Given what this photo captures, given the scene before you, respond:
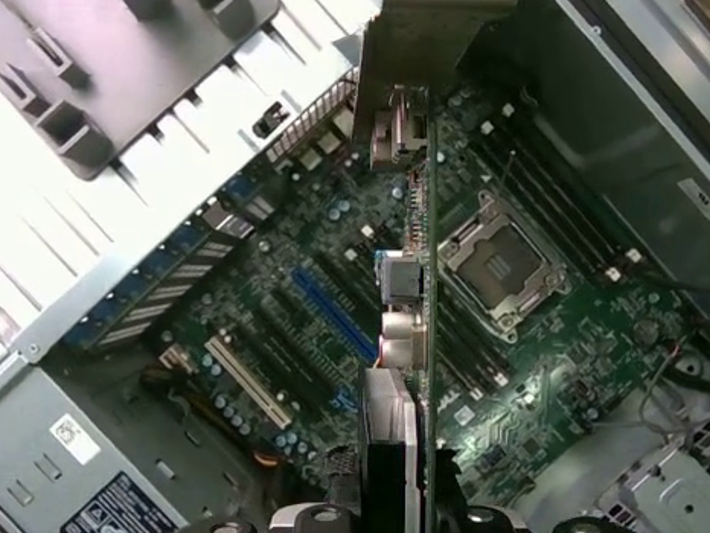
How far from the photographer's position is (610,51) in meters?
0.31

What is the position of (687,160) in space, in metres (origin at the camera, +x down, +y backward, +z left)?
(-0.056, -0.321, -0.178)

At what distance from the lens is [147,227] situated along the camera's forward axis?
305mm

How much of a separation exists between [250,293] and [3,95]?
0.24m

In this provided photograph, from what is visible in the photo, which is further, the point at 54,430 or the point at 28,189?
the point at 28,189

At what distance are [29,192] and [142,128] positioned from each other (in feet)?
0.34

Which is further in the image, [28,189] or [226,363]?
[28,189]

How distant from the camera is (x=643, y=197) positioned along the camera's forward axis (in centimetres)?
40.4

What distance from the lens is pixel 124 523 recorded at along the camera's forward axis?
0.31 m

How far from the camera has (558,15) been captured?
1.048 ft

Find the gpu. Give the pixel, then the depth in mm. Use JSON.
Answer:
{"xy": [392, 430], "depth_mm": 128}

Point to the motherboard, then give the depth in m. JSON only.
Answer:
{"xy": [526, 367], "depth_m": 0.456}

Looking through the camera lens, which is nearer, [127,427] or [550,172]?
[127,427]

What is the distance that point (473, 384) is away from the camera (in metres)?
0.45

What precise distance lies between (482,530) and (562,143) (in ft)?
1.31

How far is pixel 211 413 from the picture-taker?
0.44 meters

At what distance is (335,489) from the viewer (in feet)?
0.41

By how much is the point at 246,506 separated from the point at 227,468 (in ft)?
0.12

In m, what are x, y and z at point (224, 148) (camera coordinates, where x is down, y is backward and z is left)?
(-0.059, -0.307, 0.066)

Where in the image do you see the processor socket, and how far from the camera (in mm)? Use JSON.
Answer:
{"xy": [495, 265], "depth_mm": 455}
